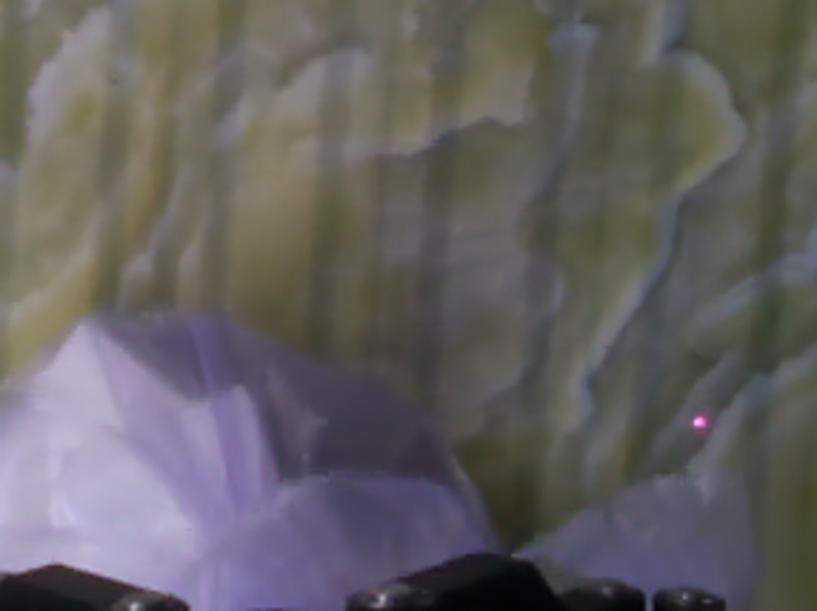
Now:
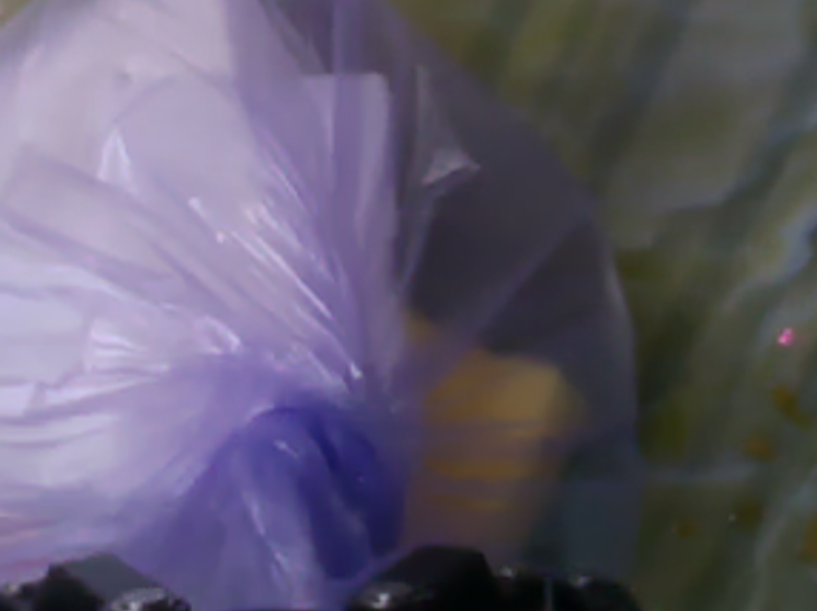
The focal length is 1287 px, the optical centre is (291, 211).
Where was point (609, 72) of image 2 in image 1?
[406, 318]
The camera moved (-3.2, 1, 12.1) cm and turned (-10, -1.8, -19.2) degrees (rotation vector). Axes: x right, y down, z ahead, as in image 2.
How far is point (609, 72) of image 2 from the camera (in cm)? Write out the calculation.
Same point in image 1: (406, 318)
Lens distortion: small
Corrected for the turn = (406, 318) rotated by (10, 1.8, 19.2) degrees = (442, 136)
Shift in x = 442 - 609 = -167 px
Pixels from centre = 442 - 291 = 151 px
Depth = (focal length × move right - pixels from centre × move ahead) / shift = (1287 × (-3.2) - 151 × 12.1) / (-167) = (-4118.4 - 1827.1) / (-167) = -5945.5 / (-167) = 35.6 cm
